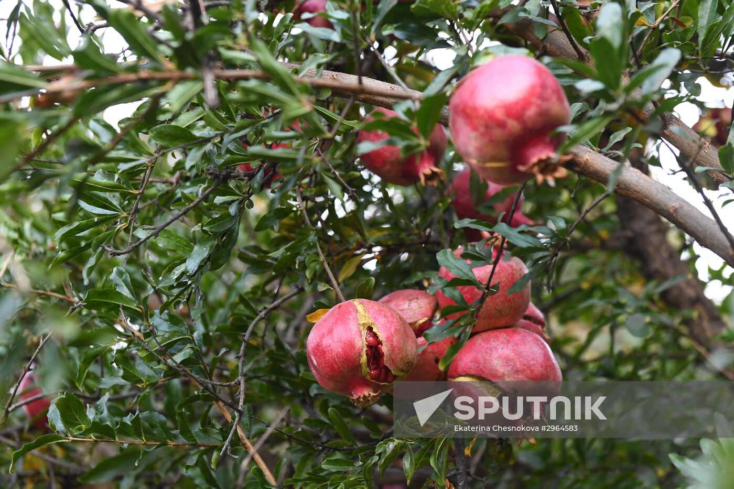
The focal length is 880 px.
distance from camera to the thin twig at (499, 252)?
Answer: 68.6 centimetres
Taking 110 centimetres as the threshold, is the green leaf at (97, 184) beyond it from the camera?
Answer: no
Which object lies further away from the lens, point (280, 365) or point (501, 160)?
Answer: point (280, 365)
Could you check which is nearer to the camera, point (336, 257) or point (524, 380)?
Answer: point (524, 380)
